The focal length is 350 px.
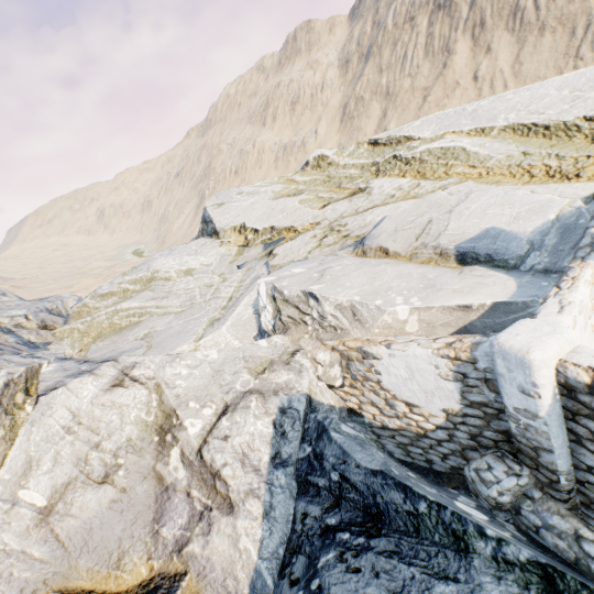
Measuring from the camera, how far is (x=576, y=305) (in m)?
5.05

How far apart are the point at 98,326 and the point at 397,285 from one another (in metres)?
12.2

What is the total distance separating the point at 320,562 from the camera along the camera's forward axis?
4.17 meters

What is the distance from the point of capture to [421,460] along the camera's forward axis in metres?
7.00

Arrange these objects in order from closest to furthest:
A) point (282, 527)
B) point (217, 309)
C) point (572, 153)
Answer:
point (282, 527) < point (217, 309) < point (572, 153)

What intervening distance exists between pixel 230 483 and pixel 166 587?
5.31 feet

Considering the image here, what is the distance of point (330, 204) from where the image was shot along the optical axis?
13274mm

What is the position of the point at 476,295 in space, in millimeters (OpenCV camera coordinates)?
(3290, -14, 6606)

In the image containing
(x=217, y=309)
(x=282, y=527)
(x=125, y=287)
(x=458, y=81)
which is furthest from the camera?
(x=458, y=81)

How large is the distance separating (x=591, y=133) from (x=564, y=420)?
1144cm

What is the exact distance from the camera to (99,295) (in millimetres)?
15083

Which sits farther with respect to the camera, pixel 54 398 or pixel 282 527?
pixel 54 398

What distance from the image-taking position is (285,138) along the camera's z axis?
71825mm

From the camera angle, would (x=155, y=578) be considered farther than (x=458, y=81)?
No

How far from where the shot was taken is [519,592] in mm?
3437

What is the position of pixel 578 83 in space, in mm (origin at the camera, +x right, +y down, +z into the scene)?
(9687, -7349, 13031)

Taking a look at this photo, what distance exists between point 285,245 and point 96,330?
8544 millimetres

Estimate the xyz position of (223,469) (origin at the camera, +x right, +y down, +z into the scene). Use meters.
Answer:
(-1.12, 2.63, 5.17)

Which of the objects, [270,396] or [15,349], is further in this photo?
[15,349]

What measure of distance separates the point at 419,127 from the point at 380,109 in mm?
44512

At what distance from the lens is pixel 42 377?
6.54 m

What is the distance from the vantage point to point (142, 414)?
6024mm

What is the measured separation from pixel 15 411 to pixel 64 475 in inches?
110
